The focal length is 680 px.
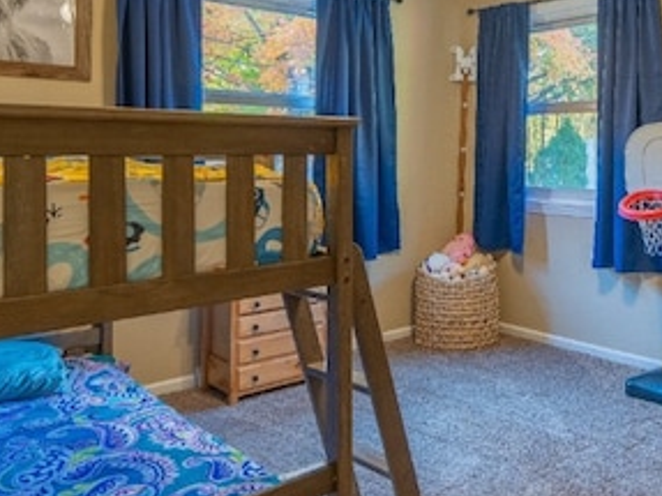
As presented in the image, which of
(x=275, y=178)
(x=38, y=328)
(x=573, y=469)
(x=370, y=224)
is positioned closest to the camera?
(x=38, y=328)

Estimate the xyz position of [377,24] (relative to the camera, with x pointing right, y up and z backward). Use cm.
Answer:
(28, 135, -390)

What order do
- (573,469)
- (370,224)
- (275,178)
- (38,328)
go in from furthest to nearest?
1. (370,224)
2. (573,469)
3. (275,178)
4. (38,328)

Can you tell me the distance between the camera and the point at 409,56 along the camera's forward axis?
4.22m

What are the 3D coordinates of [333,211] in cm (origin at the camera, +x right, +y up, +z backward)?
(1, 11, -179)

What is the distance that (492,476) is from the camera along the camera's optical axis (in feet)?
8.56

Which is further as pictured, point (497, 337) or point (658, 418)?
point (497, 337)

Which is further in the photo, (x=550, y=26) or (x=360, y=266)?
(x=550, y=26)

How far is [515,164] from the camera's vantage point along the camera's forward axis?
411cm

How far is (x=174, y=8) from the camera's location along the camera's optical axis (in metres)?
3.18

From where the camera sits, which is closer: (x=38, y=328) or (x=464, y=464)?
(x=38, y=328)

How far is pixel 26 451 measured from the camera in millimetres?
2120

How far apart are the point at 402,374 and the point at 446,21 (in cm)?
231

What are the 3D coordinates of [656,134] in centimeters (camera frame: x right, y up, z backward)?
(160, 56, -316)

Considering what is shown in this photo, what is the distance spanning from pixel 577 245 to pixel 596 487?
182 cm

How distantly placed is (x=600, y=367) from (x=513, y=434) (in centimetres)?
108

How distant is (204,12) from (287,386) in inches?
77.4

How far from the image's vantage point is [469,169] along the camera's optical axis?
4543 millimetres

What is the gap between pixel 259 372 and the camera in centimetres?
347

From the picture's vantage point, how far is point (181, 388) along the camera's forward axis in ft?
11.8

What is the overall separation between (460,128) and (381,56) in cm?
88

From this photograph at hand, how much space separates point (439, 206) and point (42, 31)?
8.64ft

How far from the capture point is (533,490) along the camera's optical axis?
250cm
